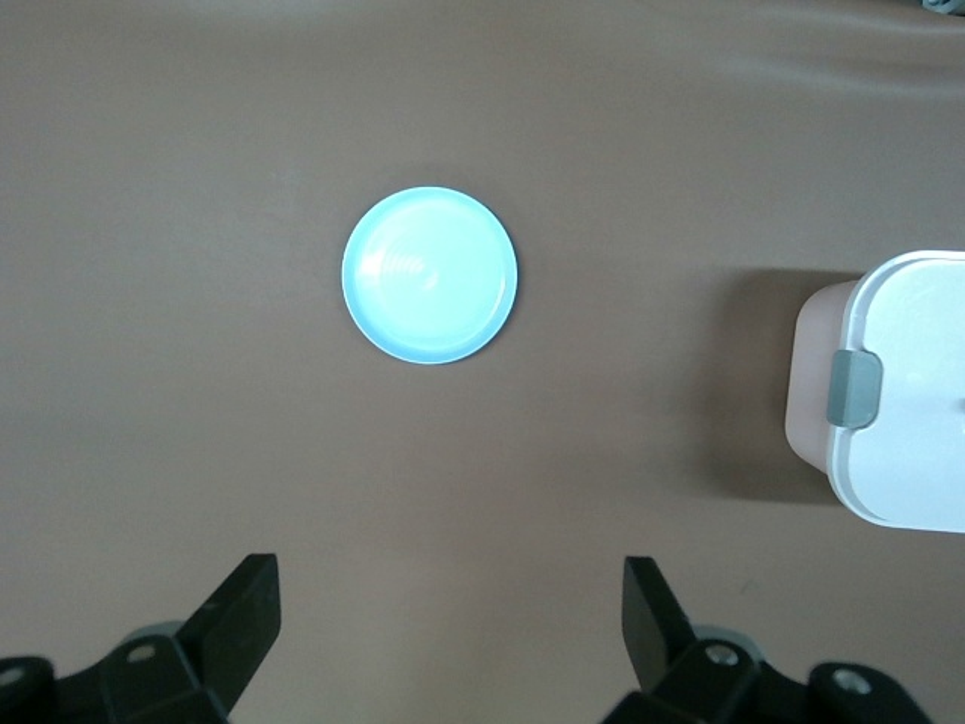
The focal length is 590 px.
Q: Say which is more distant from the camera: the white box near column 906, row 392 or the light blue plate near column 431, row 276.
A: the light blue plate
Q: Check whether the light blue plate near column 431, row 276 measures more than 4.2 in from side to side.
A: yes
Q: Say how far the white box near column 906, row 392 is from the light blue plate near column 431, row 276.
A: approximately 451 mm
